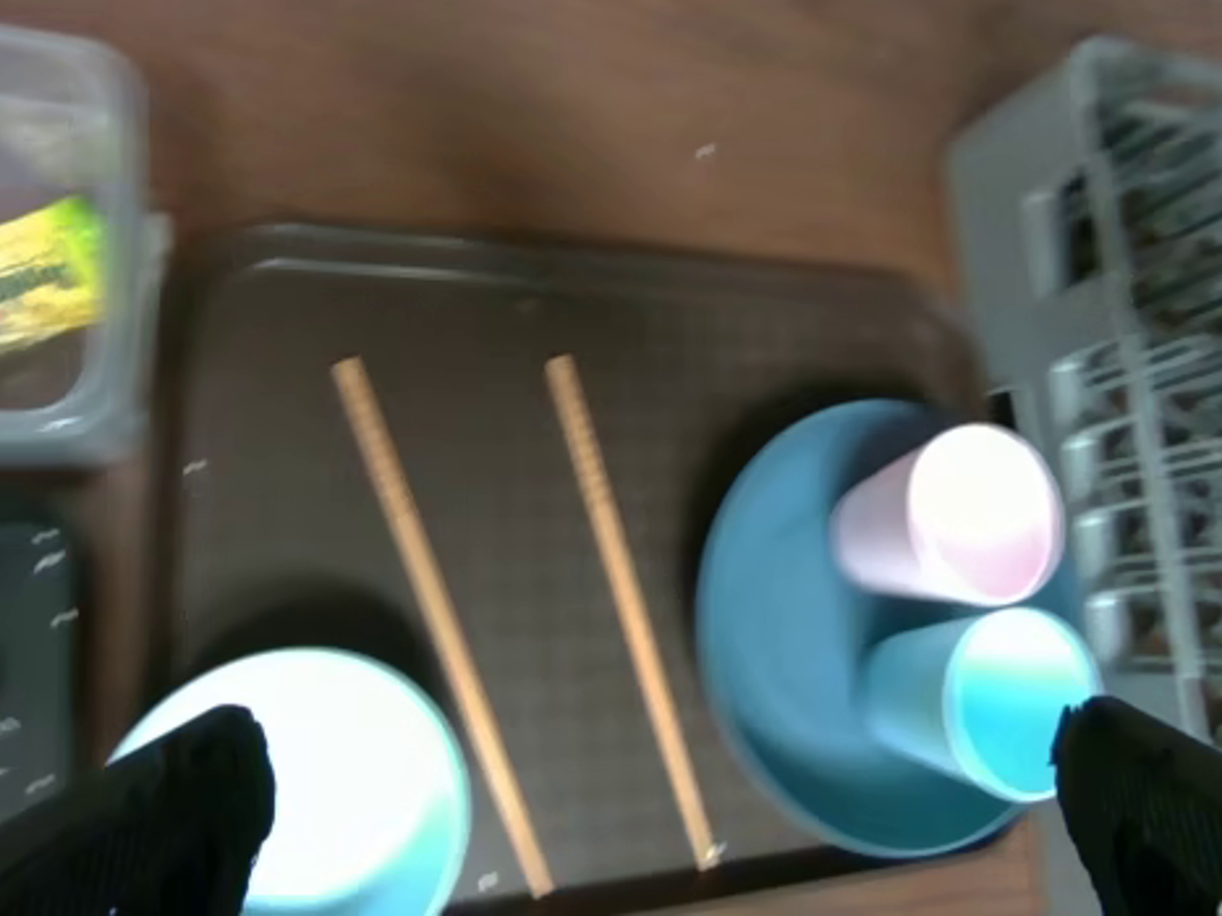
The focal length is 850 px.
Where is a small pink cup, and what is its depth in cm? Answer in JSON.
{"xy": [951, 522], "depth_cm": 37.9}
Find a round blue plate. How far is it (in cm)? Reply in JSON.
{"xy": [794, 626], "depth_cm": 41.1}
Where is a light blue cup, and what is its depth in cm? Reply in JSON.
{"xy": [365, 849], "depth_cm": 32.3}
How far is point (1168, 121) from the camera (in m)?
0.465
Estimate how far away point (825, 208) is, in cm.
47.8
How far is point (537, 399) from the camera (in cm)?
39.5
